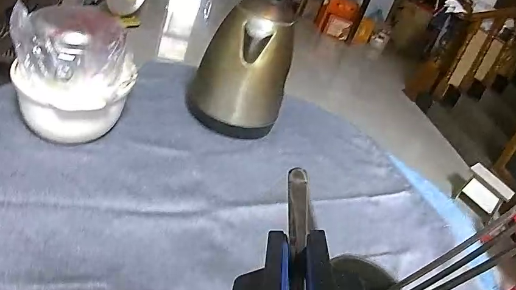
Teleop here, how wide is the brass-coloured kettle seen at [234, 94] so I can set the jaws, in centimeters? 13.7 cm
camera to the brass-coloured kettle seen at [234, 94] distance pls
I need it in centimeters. 57.5 cm
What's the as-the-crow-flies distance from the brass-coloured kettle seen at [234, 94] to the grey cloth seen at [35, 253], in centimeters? 37.3 cm
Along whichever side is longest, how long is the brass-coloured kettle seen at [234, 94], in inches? 9.0 in
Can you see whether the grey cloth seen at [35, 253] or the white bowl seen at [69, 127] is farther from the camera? the white bowl
